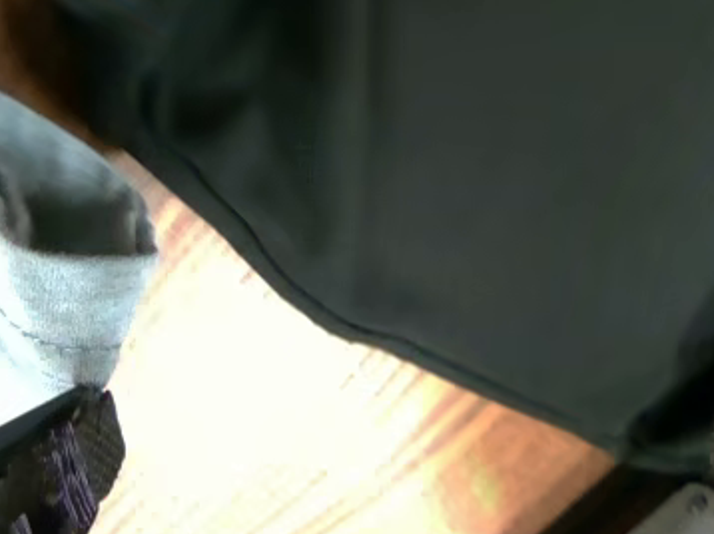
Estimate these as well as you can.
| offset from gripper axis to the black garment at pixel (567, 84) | 4 cm right and 2 cm up |
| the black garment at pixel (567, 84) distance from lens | 18 cm |
